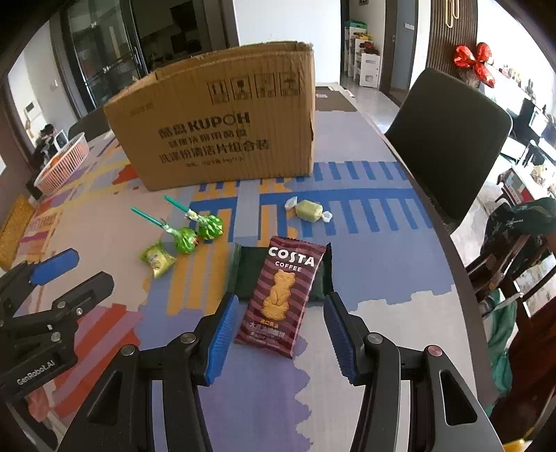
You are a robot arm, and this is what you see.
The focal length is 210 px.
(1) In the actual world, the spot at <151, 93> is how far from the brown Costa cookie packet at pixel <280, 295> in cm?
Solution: Best guess: 22.1 centimeters.
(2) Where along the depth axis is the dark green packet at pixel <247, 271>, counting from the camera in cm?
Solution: Roughly 17.9 centimeters.
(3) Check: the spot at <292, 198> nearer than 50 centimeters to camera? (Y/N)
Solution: Y.
